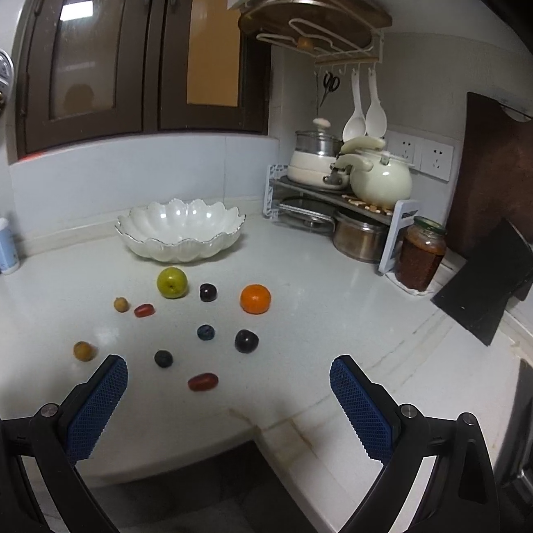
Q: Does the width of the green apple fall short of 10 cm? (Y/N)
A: Y
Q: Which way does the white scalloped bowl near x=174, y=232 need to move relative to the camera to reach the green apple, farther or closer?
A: closer
